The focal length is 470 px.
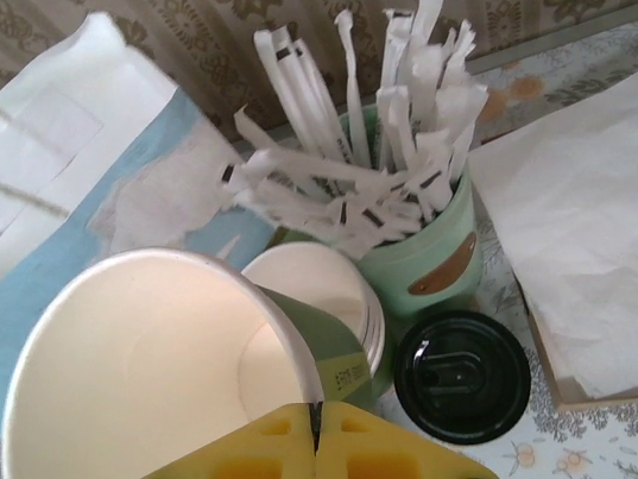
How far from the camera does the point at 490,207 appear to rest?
34.9 centimetres

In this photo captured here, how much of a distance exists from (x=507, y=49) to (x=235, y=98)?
0.29 metres

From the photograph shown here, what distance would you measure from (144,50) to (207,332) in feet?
1.27

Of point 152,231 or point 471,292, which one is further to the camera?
point 471,292

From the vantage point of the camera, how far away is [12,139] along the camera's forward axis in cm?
27.1

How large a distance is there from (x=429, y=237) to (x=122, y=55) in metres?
0.20

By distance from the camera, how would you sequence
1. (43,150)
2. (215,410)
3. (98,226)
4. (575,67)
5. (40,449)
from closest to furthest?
(40,449), (215,410), (98,226), (43,150), (575,67)

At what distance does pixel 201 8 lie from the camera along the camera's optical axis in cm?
42.5

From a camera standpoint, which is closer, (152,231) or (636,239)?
(152,231)

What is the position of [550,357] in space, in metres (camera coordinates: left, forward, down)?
(-0.147, 0.293, 0.075)

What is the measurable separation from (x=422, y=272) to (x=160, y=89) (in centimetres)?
18.2

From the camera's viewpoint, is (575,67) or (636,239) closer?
(636,239)

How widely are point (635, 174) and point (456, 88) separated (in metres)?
0.22

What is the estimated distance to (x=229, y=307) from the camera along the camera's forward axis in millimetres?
162

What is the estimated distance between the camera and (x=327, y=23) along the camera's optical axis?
45.2cm

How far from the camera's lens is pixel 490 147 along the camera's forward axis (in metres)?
0.36

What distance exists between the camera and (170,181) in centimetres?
21.8

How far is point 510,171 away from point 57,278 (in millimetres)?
313

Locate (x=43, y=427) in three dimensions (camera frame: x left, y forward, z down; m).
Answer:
(0.074, 0.121, 0.051)

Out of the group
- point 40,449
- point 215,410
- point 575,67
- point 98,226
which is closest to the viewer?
point 40,449

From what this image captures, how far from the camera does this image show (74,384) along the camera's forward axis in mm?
129

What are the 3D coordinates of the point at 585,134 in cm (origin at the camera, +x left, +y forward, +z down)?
(-20.1, 35.4, -7.9)

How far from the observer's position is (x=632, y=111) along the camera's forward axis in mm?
346
